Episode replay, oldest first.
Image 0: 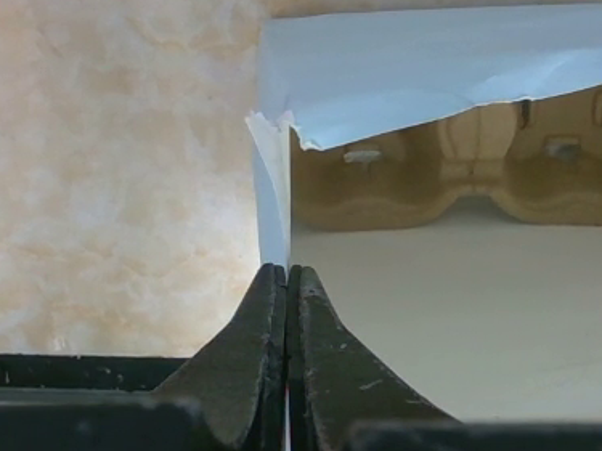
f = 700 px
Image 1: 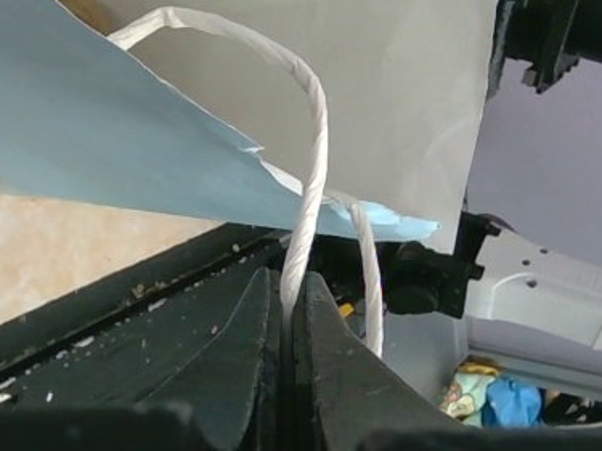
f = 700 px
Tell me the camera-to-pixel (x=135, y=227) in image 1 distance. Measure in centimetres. 47.7 centimetres
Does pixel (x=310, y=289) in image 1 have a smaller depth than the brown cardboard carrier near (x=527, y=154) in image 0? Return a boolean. true
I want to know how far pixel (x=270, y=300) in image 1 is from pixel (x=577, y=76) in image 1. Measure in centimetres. 77.7 centimetres
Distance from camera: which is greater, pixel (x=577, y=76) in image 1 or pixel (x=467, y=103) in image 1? pixel (x=577, y=76) in image 1
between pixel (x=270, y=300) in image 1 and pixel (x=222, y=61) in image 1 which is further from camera pixel (x=222, y=61) in image 1
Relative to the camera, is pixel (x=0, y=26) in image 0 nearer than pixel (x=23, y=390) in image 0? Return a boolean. true
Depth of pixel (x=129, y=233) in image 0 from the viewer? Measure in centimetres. 41.4 centimetres
